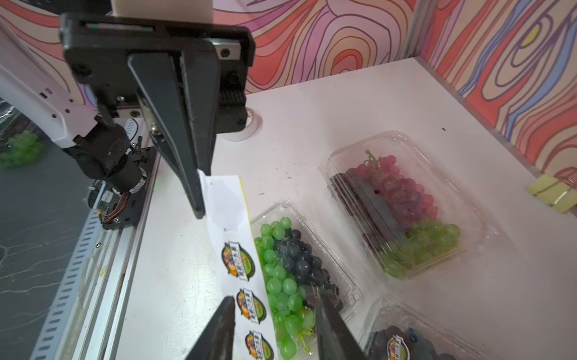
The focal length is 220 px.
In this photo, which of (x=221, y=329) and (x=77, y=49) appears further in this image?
(x=77, y=49)

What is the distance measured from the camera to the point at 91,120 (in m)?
0.351

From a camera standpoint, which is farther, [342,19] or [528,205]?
[342,19]

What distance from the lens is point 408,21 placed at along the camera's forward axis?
63.5 cm

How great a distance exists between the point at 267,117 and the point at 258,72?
0.626 ft

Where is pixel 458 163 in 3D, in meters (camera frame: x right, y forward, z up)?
(0.319, 0.434, 0.029)

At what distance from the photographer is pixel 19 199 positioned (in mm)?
475

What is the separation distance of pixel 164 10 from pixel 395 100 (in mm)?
551

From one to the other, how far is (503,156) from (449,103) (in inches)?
6.15

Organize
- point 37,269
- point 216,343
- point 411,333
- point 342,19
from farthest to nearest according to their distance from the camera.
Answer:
point 342,19, point 37,269, point 411,333, point 216,343

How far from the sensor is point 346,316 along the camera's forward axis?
0.296 metres

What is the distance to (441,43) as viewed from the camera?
593mm

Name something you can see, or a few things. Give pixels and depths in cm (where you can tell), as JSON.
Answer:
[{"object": "yellow binder clip", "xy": [551, 192]}, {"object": "green-and-dark box", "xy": [296, 274], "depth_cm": 29.8}, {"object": "white sticker sheet", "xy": [235, 251], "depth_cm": 10.1}, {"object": "tape roll", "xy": [248, 129]}]

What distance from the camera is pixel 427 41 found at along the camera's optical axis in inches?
25.05

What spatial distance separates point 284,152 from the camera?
19.27 inches

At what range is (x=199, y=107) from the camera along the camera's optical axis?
117 mm

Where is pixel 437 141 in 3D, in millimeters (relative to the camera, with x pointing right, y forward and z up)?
(303, 467, 73)

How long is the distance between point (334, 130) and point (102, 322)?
53.7cm
